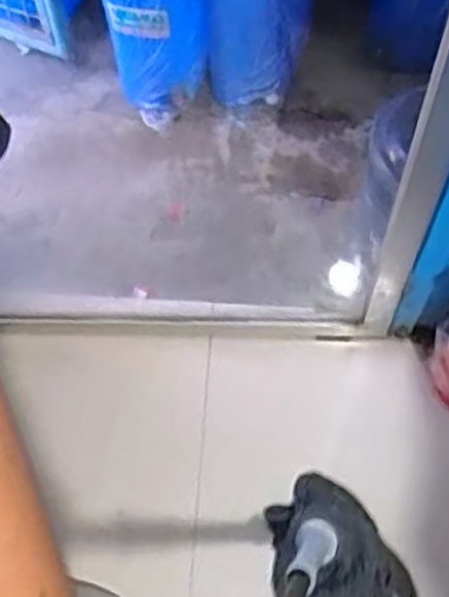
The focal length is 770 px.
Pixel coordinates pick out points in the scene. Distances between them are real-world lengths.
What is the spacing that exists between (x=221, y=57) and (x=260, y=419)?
714 millimetres

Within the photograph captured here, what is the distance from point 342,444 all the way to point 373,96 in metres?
0.70

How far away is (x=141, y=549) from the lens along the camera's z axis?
1220mm

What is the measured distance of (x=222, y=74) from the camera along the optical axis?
60.69 inches

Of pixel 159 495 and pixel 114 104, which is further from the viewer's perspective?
pixel 114 104

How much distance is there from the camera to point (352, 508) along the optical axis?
4.023 ft

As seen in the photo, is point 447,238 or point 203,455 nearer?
point 447,238

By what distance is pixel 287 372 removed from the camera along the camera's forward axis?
1.37 m

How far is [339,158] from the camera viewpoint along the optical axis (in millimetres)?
1579

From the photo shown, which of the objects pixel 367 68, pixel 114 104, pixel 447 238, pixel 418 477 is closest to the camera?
pixel 447 238

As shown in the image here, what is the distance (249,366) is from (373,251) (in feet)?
0.98

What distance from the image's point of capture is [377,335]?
1.35m

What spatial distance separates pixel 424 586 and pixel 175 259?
0.70 m

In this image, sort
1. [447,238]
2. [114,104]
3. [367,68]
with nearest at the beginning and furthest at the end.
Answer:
[447,238]
[367,68]
[114,104]

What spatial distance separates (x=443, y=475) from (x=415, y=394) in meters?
0.14

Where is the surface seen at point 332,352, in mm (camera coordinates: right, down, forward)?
(191, 93, 1378)

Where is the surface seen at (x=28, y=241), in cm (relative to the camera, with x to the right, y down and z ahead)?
(-38.2, -11.2, 149.0)

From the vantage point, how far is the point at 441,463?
1298 mm

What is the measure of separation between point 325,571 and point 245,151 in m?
0.84

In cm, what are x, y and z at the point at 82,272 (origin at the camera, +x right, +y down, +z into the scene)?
(-27.3, -5.2, 148.3)

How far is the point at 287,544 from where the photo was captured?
120.2 cm

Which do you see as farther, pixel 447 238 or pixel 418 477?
pixel 418 477

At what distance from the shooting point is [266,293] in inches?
55.62
